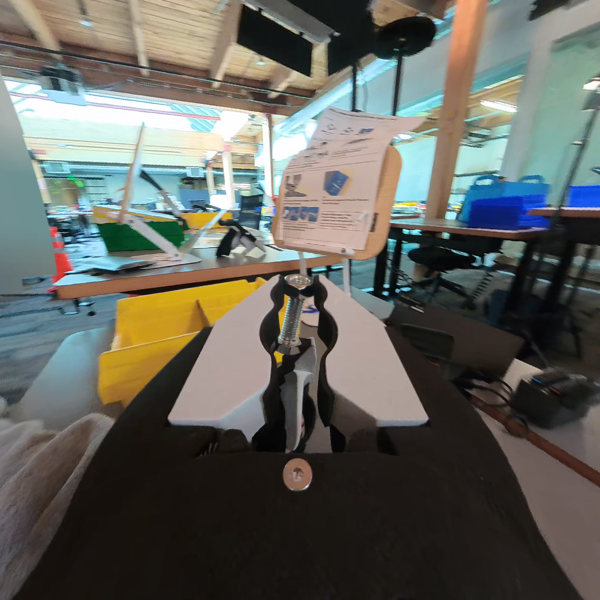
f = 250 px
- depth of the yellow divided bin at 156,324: 503 millimeters.
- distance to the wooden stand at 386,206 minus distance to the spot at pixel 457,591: 476 millimeters.
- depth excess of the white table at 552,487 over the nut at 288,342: 105 millimeters.
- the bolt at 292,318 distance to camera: 145 millimeters.
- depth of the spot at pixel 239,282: 569 millimeters.
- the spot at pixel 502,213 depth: 1418 millimeters.
